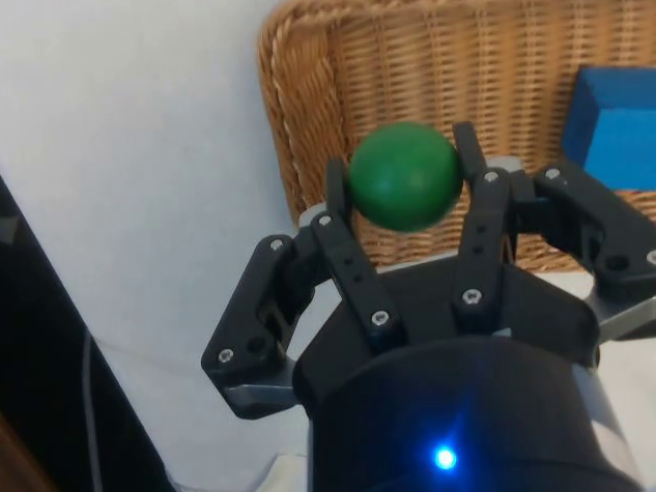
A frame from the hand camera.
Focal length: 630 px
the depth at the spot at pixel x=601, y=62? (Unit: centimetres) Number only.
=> 35.8
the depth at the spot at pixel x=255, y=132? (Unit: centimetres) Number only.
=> 42.4
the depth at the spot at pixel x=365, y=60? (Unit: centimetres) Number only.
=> 36.7
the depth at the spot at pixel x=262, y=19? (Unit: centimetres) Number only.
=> 37.6
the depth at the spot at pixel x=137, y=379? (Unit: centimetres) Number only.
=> 61.1
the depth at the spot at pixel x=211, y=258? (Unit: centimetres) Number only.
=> 50.1
